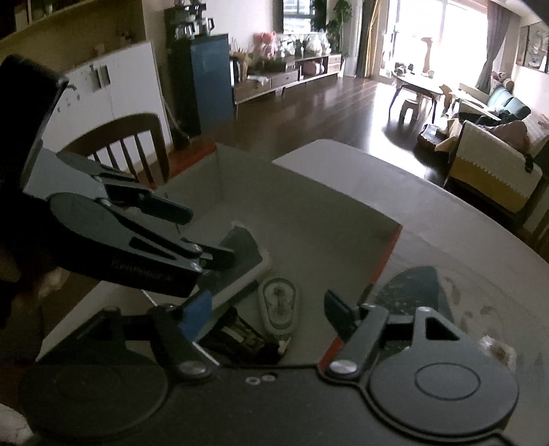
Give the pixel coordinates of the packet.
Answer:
(240, 254)

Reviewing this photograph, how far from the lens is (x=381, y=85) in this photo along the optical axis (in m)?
3.584

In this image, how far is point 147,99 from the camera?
4.964 feet

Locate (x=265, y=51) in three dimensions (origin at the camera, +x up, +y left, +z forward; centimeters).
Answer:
(218.3, 5.1, 245.3)

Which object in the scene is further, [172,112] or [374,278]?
[172,112]

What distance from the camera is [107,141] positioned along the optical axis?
0.692m

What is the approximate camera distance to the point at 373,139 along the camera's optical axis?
216.1 centimetres

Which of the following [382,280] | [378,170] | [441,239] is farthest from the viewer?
[378,170]

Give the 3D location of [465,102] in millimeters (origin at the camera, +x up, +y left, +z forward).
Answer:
(1282, -1877, 1653)

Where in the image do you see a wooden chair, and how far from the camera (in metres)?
[150, 124], 0.732 metres

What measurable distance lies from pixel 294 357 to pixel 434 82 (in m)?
3.961

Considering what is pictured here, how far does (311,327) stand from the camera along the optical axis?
11.02 inches

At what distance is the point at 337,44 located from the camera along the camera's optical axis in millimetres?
3242

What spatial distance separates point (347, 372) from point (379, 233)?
0.788 ft

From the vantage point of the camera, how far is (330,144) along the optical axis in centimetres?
56.1

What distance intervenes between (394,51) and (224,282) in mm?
4922

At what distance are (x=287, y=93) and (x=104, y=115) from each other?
235.0cm

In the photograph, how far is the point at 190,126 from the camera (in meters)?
2.117

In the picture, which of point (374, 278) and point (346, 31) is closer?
point (374, 278)
